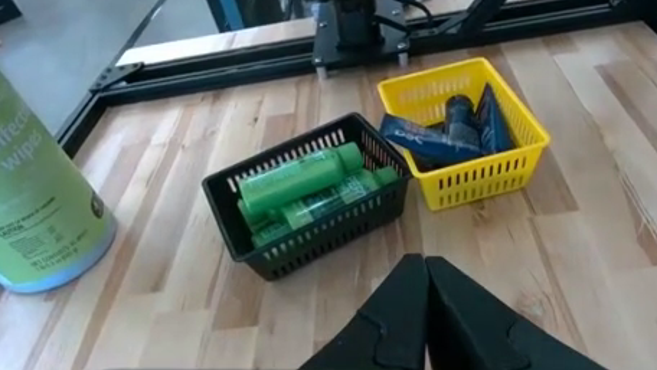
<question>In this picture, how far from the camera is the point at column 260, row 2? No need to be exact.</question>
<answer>~205 cm</answer>
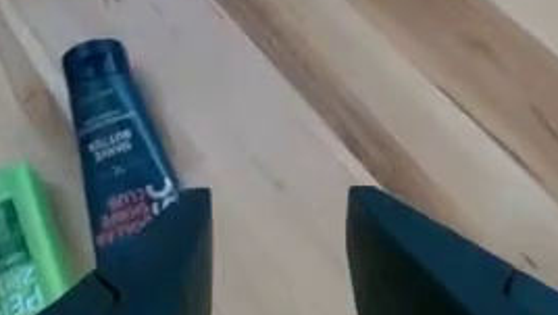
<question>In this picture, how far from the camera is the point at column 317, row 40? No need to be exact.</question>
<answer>~29 cm</answer>
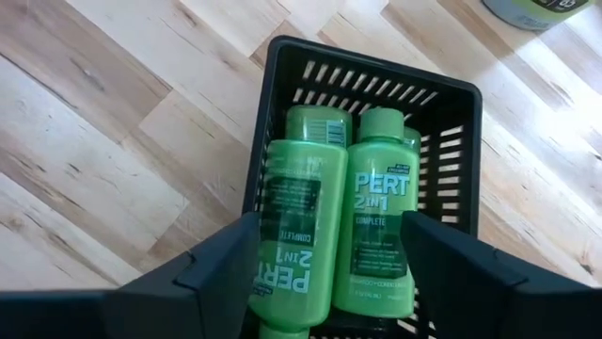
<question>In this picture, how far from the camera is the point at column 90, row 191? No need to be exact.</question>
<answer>~16 cm</answer>
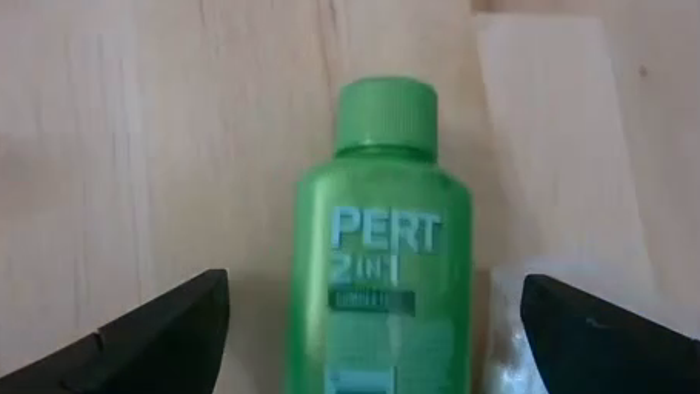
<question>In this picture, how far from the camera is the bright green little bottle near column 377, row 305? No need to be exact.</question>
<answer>~9 cm</answer>
